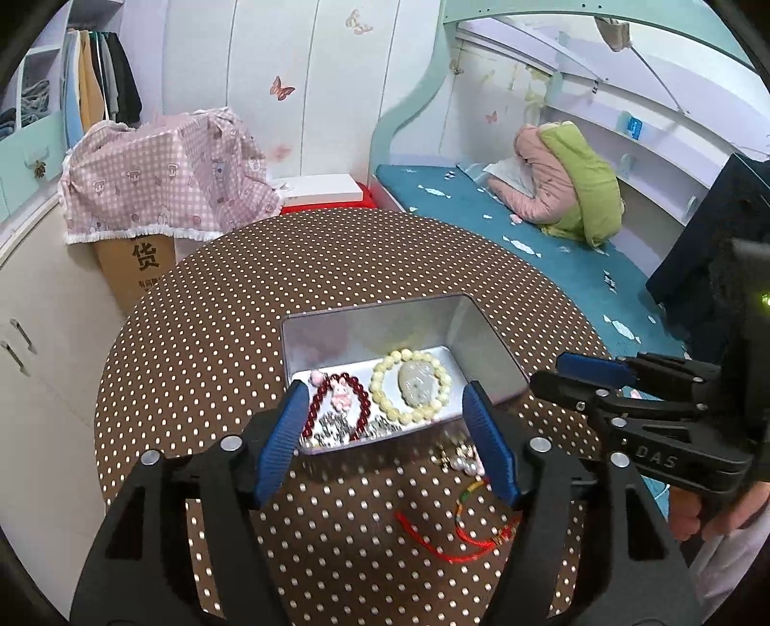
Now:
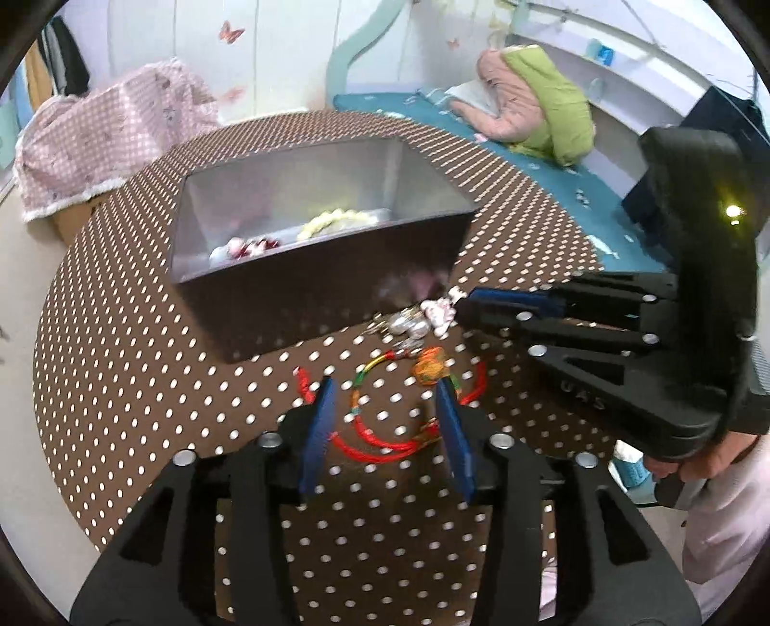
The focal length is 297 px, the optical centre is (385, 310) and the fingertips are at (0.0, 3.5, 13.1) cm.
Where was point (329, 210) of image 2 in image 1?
[399, 349]
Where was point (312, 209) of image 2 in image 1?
[384, 347]
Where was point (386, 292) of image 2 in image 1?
[447, 433]
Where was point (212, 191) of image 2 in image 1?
[303, 333]
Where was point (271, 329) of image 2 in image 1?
[353, 460]
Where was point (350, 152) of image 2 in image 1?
[423, 306]
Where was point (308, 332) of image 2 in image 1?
[384, 463]
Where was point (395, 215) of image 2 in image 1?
[454, 353]
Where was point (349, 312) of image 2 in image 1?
[417, 449]
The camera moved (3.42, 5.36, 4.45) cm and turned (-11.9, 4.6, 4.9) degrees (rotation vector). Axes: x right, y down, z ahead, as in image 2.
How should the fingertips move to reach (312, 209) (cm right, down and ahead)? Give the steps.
Match in image 1: (384, 347)
Lens distortion: too large to triangulate
Depth by eye ~ 20.1 cm
Right of the camera ~ -5.2 cm
Down from the camera ~ -7.3 cm
From the fingertips = (right, down, depth) - fingertips = (-5.2, -7.3, 20.1) - (0.0, 3.5, 13.1) = (-5.2, -10.8, 7.0) cm
Between the fingers? no
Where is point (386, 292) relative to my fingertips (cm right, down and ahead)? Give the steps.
Match in image 1: (447, 433)
Lens distortion: too large to triangulate
Depth by eye ~ 15.4 cm
Right of the camera = (x - centre x) * depth / focal length = (386 - 385) * 15.4 / 297 = 0.1 cm
Down from the camera = (y - centre y) * depth / focal length = (292 - 310) * 15.4 / 297 = -0.9 cm
From the fingertips = (right, down, depth) - fingertips = (0.1, -0.9, 15.4) - (0.0, 3.5, 13.1) = (0.1, -4.4, 2.3) cm
Between the fingers? no
